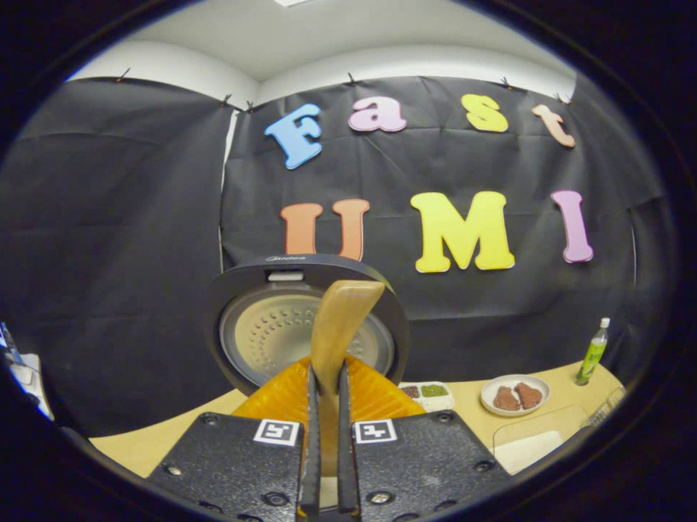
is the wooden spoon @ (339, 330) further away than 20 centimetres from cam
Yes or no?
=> no
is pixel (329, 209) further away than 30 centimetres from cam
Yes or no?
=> yes
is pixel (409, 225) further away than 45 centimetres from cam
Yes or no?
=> yes
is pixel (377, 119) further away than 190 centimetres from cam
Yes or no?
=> no
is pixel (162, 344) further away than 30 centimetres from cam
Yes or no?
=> yes
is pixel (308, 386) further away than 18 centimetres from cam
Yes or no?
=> no
